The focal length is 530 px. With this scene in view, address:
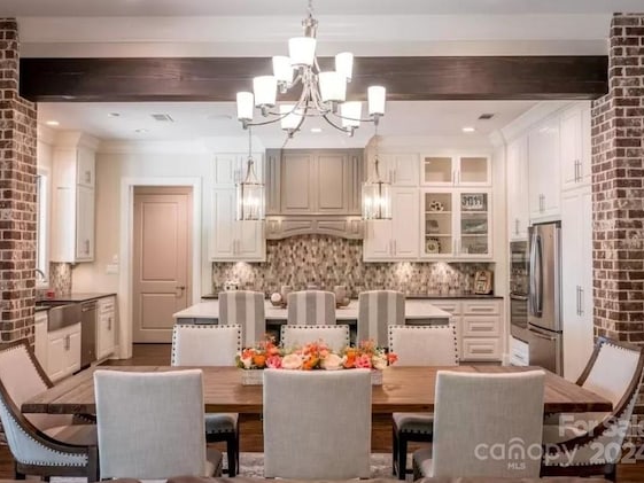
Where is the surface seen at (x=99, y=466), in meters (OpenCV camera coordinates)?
(-0.98, 0.99, 2.33)

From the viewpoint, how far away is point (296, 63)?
8.42 feet

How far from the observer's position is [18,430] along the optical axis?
2351 mm

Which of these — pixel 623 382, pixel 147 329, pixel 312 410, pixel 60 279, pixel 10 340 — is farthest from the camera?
pixel 147 329

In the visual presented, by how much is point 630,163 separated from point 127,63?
3610 millimetres

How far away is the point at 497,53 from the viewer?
3.85m

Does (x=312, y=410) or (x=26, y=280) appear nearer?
(x=312, y=410)

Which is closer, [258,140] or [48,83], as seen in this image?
[48,83]

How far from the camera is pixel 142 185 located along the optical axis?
6998 millimetres

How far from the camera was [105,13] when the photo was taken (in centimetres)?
366

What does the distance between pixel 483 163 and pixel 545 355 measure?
276cm

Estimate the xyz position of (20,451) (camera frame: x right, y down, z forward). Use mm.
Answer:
(-1371, 954, 2389)

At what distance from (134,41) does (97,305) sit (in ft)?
11.7

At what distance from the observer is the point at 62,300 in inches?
224

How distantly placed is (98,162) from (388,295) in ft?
15.4

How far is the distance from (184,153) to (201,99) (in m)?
3.27

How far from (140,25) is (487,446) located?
3.45 meters

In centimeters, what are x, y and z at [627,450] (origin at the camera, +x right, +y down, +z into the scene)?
(206, 141, 364)

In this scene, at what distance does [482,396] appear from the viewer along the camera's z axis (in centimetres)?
205

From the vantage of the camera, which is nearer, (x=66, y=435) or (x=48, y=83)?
(x=66, y=435)

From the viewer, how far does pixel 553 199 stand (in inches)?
200

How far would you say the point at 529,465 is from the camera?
2.12m

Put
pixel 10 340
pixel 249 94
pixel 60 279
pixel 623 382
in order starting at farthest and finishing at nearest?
pixel 60 279 > pixel 10 340 > pixel 249 94 > pixel 623 382
